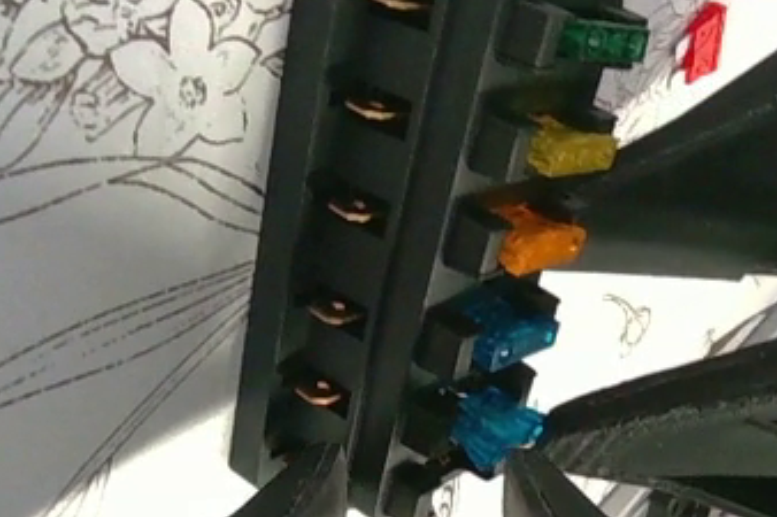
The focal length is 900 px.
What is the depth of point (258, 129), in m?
0.13
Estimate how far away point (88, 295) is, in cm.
11.9
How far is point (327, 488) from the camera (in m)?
0.13
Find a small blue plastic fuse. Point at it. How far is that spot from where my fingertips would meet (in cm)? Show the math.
Where the fingertips would meet: pixel (391, 463), depth ≈ 15.0 cm
Small blue plastic fuse: pixel (497, 426), depth ≈ 14.6 cm
Forward = object depth - fingertip depth = 14.6 - 15.0 = -0.4 cm
Right of the fingertips ≈ 1.7 cm
Down from the fingertips ≈ -0.6 cm
Straight-line distance = √(forward² + right² + down²) = √((-0.4)² + 1.7² + (-0.6)²) = 1.8 cm
